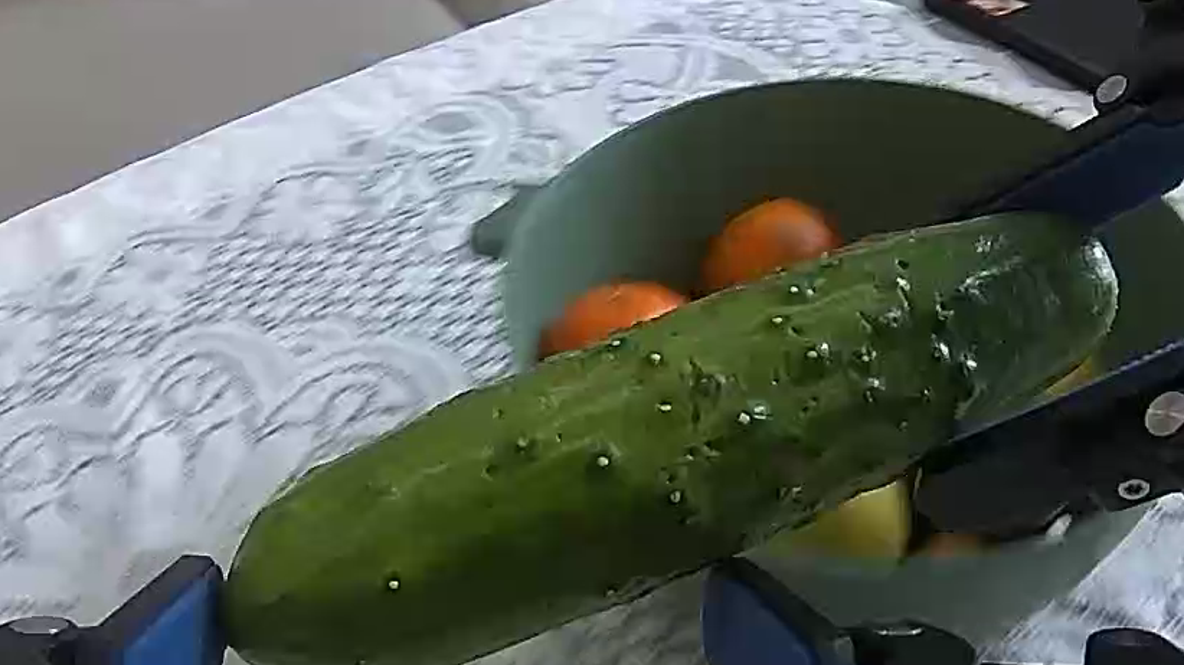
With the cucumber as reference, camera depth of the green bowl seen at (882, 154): farther.
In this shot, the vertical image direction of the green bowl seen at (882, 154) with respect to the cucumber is up.
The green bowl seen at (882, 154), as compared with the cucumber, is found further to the right in the image.
